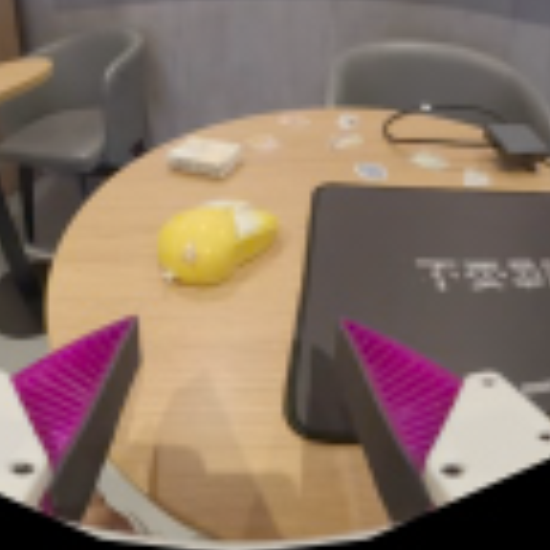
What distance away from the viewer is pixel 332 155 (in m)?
0.448

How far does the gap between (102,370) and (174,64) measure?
67.28 inches

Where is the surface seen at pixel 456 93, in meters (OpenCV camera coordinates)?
(0.540, -0.490, 1.046)

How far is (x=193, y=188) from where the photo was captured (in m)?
0.397

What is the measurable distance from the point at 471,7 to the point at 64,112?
5.735ft

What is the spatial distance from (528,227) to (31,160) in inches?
61.98

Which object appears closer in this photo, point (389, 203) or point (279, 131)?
point (389, 203)

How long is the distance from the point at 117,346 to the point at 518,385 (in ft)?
0.718

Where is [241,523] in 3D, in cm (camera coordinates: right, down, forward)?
(-1.2, 11.9, 16.9)

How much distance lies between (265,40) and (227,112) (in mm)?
360

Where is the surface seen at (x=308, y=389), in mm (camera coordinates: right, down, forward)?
(19, 64, 225)

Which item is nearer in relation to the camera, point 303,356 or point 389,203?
point 303,356

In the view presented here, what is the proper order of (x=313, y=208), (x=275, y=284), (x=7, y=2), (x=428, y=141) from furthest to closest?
(x=7, y=2) → (x=428, y=141) → (x=313, y=208) → (x=275, y=284)

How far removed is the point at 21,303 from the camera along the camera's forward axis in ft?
4.502

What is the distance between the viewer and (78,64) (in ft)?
5.108

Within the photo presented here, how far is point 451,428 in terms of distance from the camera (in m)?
0.086

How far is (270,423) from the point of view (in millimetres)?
214

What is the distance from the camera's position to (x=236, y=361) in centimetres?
24.6

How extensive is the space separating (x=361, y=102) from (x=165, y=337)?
0.944m

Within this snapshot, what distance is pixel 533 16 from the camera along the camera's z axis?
39.44 inches

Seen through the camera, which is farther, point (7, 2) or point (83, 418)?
point (7, 2)

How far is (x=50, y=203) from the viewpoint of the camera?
1.936 metres

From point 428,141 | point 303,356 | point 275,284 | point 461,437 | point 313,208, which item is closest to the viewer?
point 461,437
